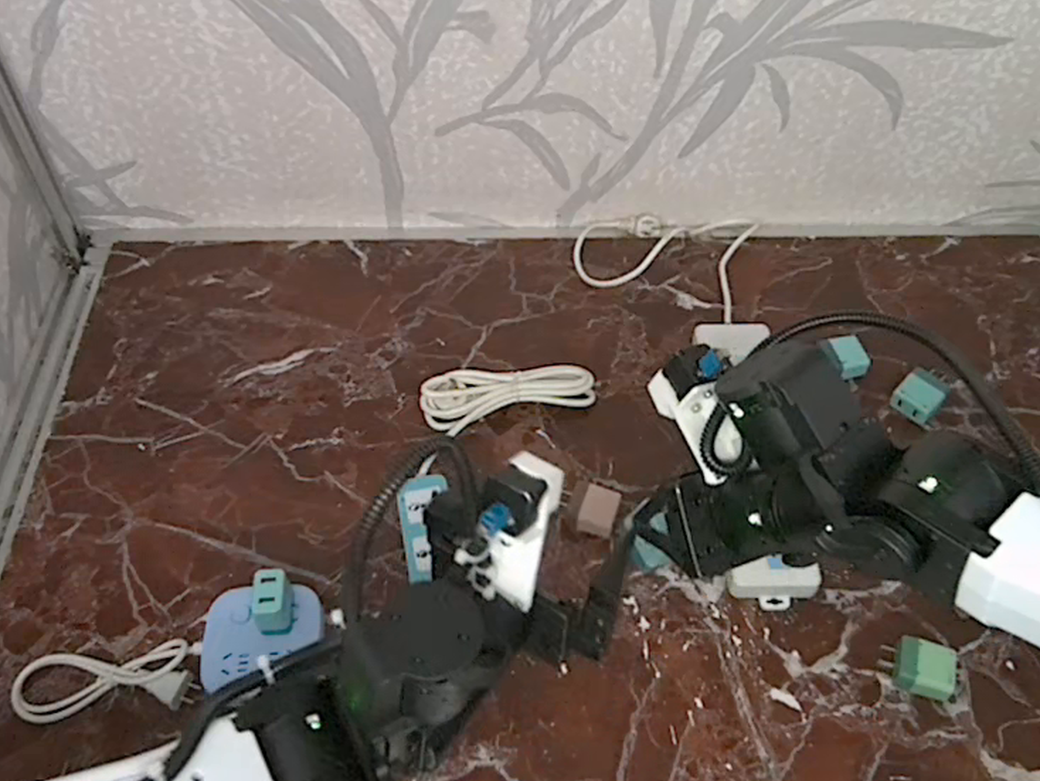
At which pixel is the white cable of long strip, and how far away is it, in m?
(748, 227), 1.256 m
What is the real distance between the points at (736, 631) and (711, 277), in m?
0.43
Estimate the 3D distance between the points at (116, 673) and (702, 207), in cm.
81.3
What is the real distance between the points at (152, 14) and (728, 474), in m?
0.76
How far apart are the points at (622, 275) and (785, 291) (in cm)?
19.3
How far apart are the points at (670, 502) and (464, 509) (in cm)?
13.6
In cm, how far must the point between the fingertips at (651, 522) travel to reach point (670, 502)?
10.6
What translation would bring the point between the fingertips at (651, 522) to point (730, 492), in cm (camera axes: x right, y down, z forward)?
3.9, -3.9, -10.6
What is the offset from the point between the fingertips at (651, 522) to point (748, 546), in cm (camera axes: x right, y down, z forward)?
5.0, -0.5, -11.0
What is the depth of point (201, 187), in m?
1.24
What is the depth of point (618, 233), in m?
1.27
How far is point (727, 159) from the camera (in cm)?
122.2
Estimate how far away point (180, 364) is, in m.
1.14
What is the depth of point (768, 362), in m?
0.61
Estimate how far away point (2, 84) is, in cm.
108.4
